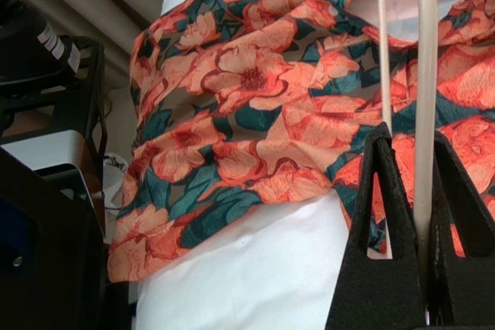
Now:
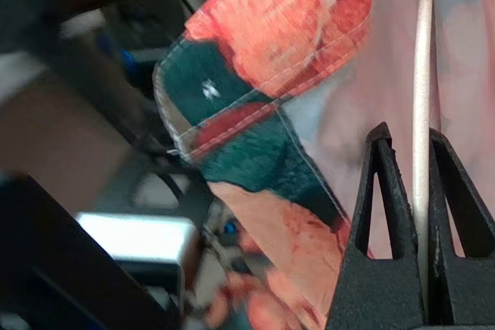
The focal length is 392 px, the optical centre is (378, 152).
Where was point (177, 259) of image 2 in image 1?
[70, 161]
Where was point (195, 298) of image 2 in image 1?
[107, 197]
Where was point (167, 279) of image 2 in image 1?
[70, 180]
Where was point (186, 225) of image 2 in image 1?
[71, 133]
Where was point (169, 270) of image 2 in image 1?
[69, 172]
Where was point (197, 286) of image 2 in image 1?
[105, 187]
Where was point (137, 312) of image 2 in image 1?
[45, 196]
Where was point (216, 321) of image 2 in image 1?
[132, 198]
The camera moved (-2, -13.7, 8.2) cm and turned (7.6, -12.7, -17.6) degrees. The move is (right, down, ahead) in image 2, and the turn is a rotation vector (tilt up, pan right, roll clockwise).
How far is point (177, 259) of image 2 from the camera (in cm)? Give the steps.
In image 1: (70, 161)
Lens distortion: small
With the camera's turn undone = (70, 161) rotated by (-7.6, 12.7, 17.6) degrees = (193, 139)
Shift in y = 139 - 259 = -120 px
Pixels from centre = 139 - 152 = -13 px
Depth = (focal length * move down - pixels from centre * move ahead) / shift = (392 * (-13.7) - (-13) * 8.2) / (-120) = (-5370.4 - (-106.6)) / (-120) = -5263.8 / (-120) = 43.9 cm
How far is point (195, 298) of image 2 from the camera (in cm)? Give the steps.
In image 1: (107, 197)
Lens distortion: small
With the camera's turn undone = (107, 197) rotated by (-7.6, 12.7, 17.6) degrees = (209, 178)
Shift in y = 178 - 298 = -120 px
Pixels from centre = 178 - 152 = 26 px
Depth = (focal length * move down - pixels from centre * move ahead) / shift = (392 * (-13.7) - 26 * 8.2) / (-120) = (-5370.4 - 213.2) / (-120) = -5583.6 / (-120) = 46.5 cm
